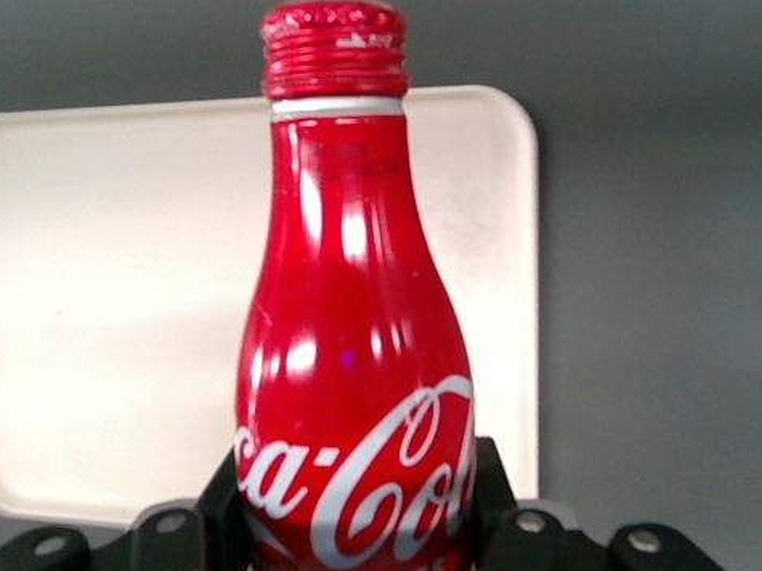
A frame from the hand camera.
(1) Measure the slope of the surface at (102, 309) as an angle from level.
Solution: 0 deg
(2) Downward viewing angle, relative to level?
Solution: 77 deg
